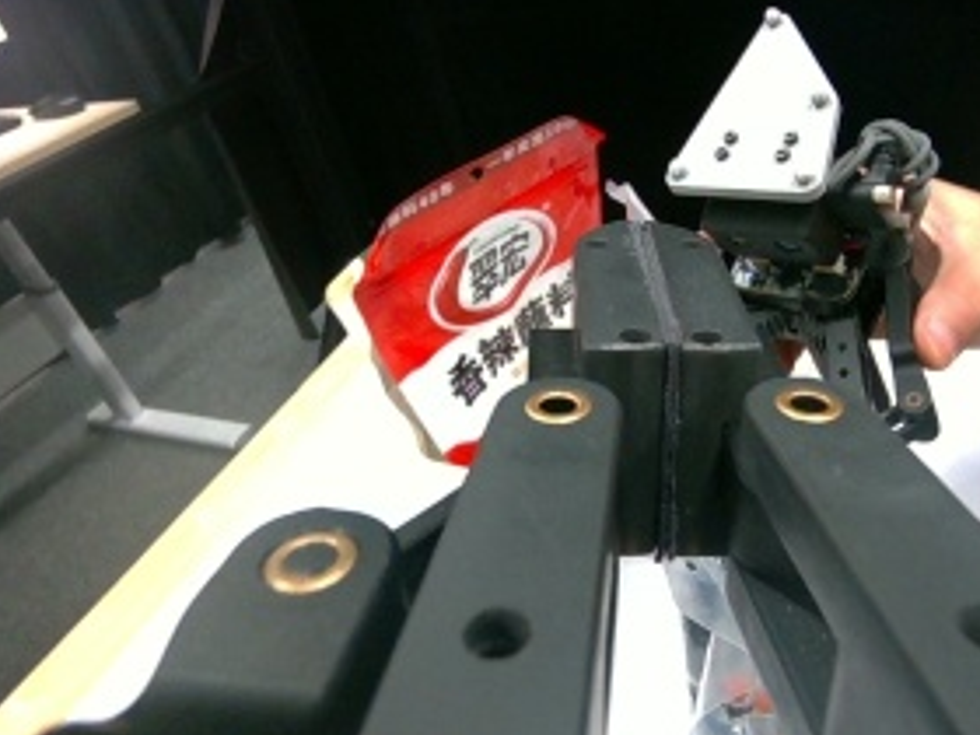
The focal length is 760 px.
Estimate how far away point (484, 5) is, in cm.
126.7
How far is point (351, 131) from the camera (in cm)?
154.1
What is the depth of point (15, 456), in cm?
178.3
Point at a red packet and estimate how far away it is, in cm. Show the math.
Pixel: (463, 281)
Edges: (397, 383), (583, 125)
Span in the image = sqrt((583 - 397)^2 + (383 - 125)^2) = 318 px
Physical span ≈ 16.8 cm
Depth = focal length * physical span / span in the image = 760 * 16.8 / 318 = 40.2 cm
